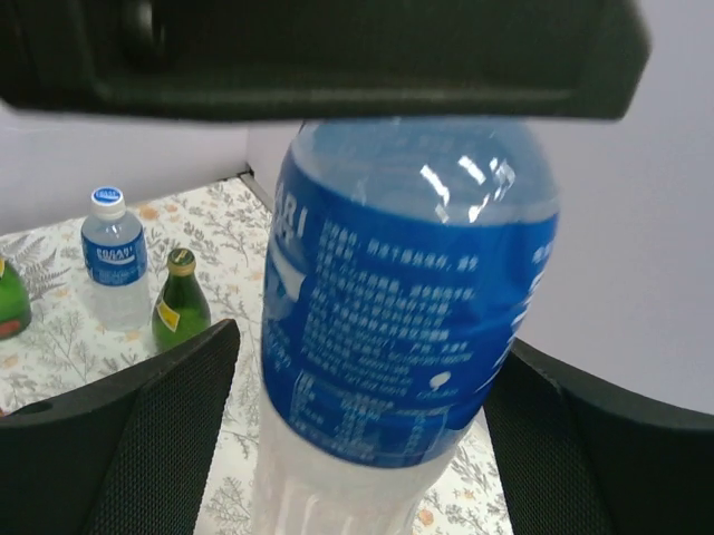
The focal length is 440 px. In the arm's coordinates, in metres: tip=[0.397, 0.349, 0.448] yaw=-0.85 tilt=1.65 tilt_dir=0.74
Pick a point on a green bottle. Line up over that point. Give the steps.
Green bottle: pixel (182, 312)
Where the gripper would land: below the picture
Gap right in the picture ≈ -0.115 m
Gap up in the picture ≈ 0.219 m
Picture right, in the arm's axes = (cos(yaw), sin(yaw)) = (cos(-0.85), sin(-0.85)) = (0.660, -0.751)
Picture up, in the arm's axes = (-sin(yaw), cos(yaw)) = (0.751, 0.660)
Move = gap right × picture right + gap up × picture up = -0.115 × (0.660, -0.751) + 0.219 × (0.751, 0.660) = (0.089, 0.231) m
New position = tip + move = (0.397, 0.349) + (0.089, 0.231) = (0.486, 0.580) m
Distance to move = √(0.089² + 0.231²) = 0.248 m
Lined up to begin with (within 0.02 m)? 0.248 ≥ 0.02, so no
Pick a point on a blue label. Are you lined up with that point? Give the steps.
Blue label: pixel (113, 264)
Where the gripper would land: below the picture
Gap right in the picture ≈ -0.198 m
Gap up in the picture ≈ 0.253 m
Picture right, in the arm's axes = (cos(yaw), sin(yaw)) = (cos(-0.85), sin(-0.85)) = (0.660, -0.751)
Picture up, in the arm's axes = (-sin(yaw), cos(yaw)) = (0.751, 0.660)
Move = gap right × picture right + gap up × picture up = -0.198 × (0.660, -0.751) + 0.253 × (0.751, 0.660) = (0.059, 0.316) m
New position = tip + move = (0.397, 0.349) + (0.059, 0.316) = (0.456, 0.665) m
Distance to move = √(0.059² + 0.316²) = 0.321 m
Lined up (within 0.02 m)? 0.321 ≥ 0.02, so no
